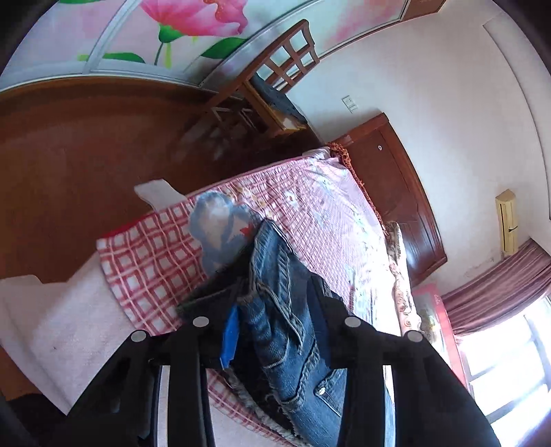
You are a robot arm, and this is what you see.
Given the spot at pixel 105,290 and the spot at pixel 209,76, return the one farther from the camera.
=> I think the spot at pixel 209,76.
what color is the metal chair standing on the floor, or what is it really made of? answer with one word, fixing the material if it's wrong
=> wood
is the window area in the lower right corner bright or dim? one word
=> bright
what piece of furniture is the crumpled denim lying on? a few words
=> on the bed
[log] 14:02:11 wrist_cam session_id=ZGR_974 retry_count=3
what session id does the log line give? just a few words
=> session id ZGR_974
